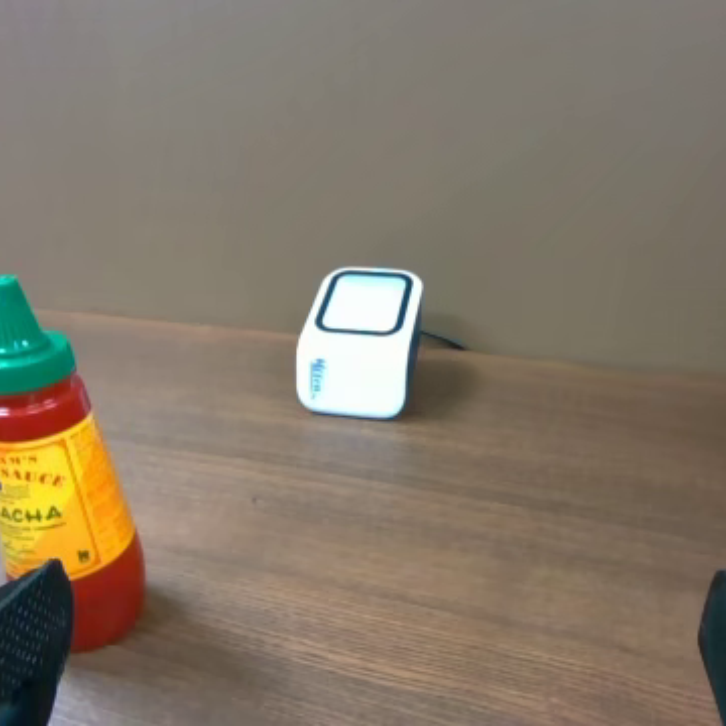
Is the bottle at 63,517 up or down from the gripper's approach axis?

Down

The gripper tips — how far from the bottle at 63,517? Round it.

Approx. 0.24 meters

